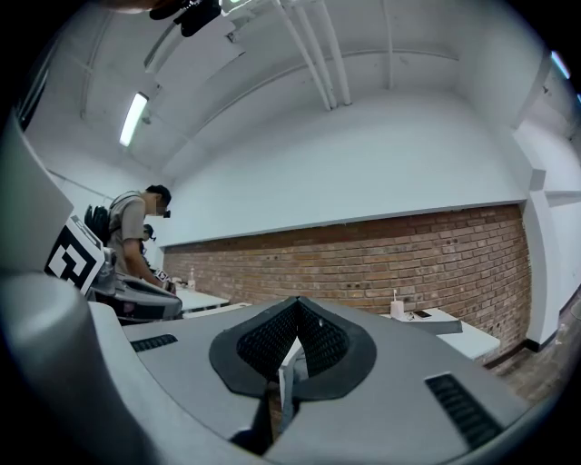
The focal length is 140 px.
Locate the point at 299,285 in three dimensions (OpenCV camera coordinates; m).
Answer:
(0.010, 0.434, 1.057)

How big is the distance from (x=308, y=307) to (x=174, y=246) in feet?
10.356

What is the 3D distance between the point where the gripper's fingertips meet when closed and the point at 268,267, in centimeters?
116.6

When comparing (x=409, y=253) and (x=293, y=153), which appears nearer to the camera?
(x=409, y=253)

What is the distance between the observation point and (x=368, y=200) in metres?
0.879

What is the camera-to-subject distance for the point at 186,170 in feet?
8.060

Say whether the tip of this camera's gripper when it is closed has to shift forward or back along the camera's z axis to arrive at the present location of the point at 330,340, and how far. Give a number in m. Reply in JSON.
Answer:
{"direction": "back", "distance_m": 0.037}

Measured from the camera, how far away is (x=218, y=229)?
1.417m

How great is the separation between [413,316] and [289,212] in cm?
113.7

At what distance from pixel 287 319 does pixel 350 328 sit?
0.155 ft

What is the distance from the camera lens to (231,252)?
1.444 metres

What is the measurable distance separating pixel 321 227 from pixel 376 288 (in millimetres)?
614

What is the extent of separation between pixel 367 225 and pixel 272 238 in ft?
2.691

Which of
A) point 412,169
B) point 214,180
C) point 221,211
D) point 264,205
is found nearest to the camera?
point 412,169

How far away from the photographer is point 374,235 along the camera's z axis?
934 millimetres

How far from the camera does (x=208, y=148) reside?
2039 mm

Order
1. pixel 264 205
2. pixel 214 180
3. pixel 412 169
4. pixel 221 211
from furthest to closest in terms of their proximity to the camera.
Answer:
pixel 214 180 → pixel 221 211 → pixel 264 205 → pixel 412 169

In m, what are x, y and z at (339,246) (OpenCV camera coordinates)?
(0.319, 0.114, 1.014)

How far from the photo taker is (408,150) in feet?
2.699

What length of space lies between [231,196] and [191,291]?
4.337ft

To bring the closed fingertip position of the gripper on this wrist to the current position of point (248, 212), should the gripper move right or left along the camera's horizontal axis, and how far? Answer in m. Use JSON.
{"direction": "left", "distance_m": 0.477}

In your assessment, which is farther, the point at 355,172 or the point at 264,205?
the point at 264,205

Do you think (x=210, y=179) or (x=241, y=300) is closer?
(x=241, y=300)

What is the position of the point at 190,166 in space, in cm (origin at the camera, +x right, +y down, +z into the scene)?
(-235.5, -142.0, 237.9)

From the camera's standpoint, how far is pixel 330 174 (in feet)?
3.402

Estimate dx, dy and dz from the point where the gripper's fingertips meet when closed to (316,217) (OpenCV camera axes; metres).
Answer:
(0.143, -0.156, 0.891)

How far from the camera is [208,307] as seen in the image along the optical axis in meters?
1.035
